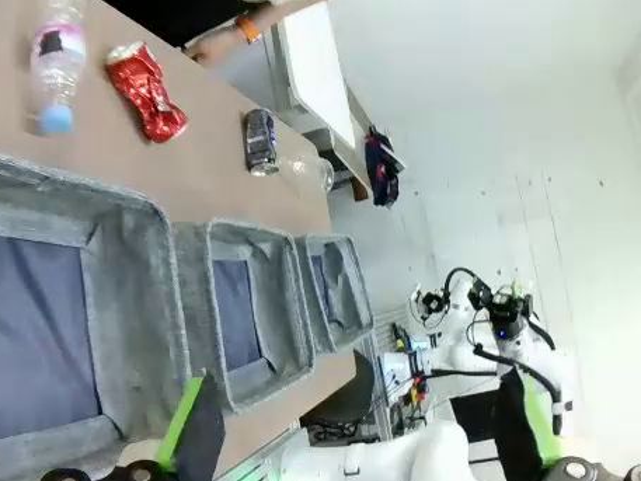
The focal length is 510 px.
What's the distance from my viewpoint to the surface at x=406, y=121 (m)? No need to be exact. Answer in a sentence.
The estimated depth of the surface at x=406, y=121 from the camera is 3.76 meters.

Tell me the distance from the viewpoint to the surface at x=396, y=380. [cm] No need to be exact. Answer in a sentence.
The surface at x=396, y=380 appears at a camera distance of 213 centimeters.

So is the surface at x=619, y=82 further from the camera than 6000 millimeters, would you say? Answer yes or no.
No

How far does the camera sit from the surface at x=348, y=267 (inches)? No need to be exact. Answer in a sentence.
Looking through the camera, the surface at x=348, y=267 is about 44 inches away.

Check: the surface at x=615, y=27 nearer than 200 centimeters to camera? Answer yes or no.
No

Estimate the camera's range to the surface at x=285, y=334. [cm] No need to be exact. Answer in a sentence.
Along the camera's viewing axis, the surface at x=285, y=334 is 78 centimeters out.

